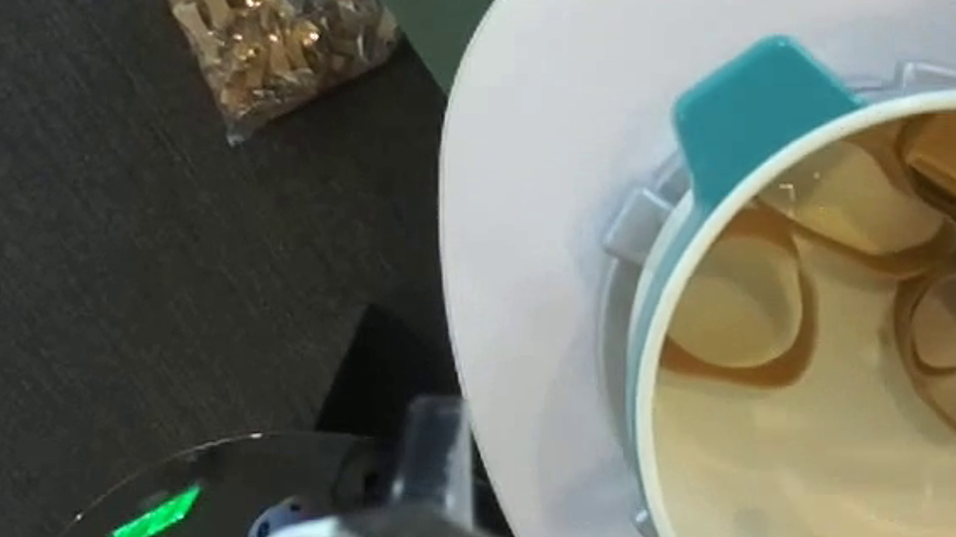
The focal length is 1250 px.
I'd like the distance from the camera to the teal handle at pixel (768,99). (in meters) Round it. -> Roughly 0.23m.
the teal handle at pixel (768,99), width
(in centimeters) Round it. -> I'd say 2cm.
